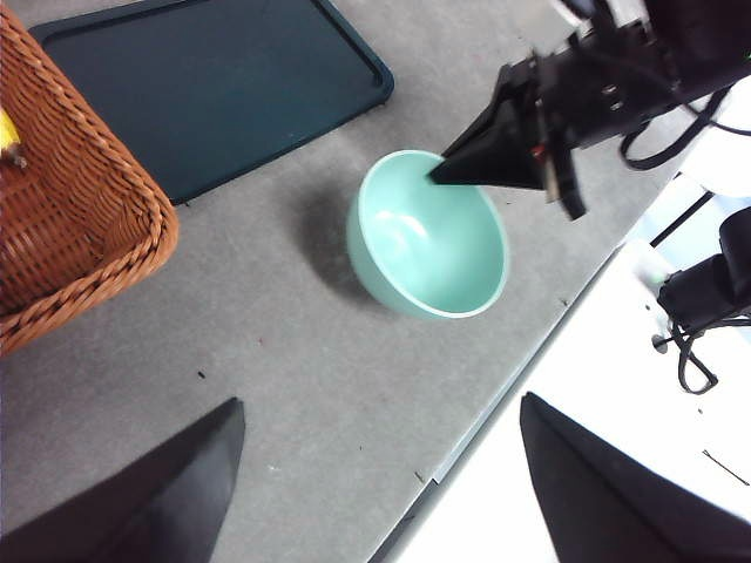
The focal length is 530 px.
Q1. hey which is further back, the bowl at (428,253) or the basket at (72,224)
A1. In this photo, of the bowl at (428,253) and the basket at (72,224), the more distant one is the bowl.

